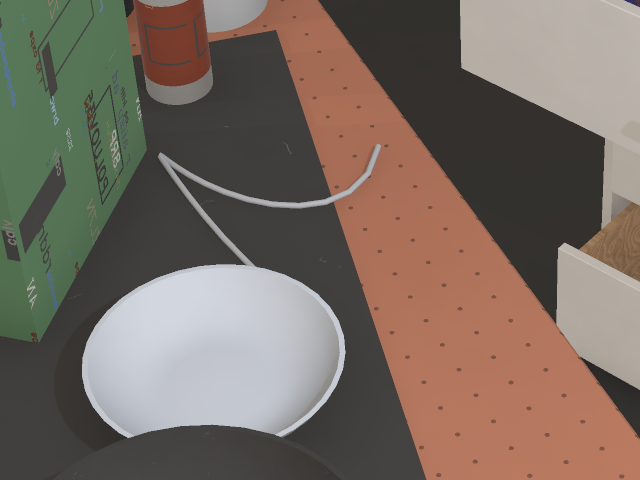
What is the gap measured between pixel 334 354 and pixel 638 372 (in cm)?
123.9

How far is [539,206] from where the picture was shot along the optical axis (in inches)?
101.49

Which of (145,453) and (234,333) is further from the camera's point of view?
(234,333)

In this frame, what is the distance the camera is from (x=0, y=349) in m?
1.174

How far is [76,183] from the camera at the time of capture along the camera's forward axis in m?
1.190

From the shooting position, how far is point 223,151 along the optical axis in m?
1.287

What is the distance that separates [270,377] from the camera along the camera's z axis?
114.0 cm

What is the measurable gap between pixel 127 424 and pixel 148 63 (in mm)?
291

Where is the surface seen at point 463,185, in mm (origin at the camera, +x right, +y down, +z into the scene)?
(179, -68, 2615)

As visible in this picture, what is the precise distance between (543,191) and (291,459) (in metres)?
1.591

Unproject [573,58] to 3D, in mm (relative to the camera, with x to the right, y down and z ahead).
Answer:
(224, -160, 1852)

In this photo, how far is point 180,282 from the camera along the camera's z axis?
1.169 meters

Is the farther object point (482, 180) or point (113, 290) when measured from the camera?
point (482, 180)

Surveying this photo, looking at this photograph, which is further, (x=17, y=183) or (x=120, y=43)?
(x=120, y=43)

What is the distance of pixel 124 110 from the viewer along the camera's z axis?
1.244 metres

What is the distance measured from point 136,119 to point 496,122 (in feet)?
4.841

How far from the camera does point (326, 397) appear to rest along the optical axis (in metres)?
1.093
